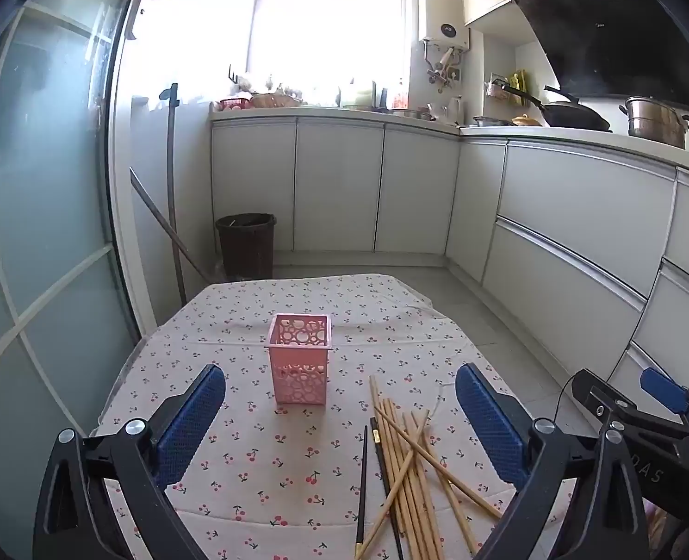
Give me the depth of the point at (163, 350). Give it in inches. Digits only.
16.3
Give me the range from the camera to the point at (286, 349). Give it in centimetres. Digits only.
31.4
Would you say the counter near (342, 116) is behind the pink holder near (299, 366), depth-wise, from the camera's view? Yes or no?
Yes
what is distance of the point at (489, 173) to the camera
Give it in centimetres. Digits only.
104.5
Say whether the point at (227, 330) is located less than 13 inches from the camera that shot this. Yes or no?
No
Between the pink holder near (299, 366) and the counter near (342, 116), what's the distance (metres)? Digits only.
1.169
